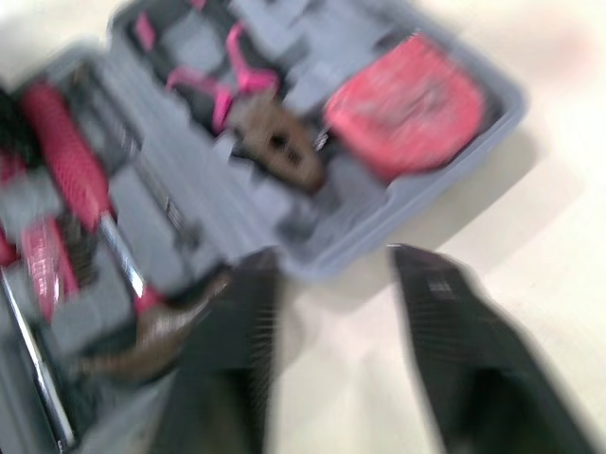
If the pink grip were picked up and set down at the grey tool case at 318,42, it would have traveled across the image to the right.
To reach the pink grip, the pink handle would have to move horizontally in the image, toward the left.
the on-screen vertical direction for getting the pink grip to the pink handle is up
the on-screen vertical direction for getting the grey tool case at 318,42 to the pink grip is down
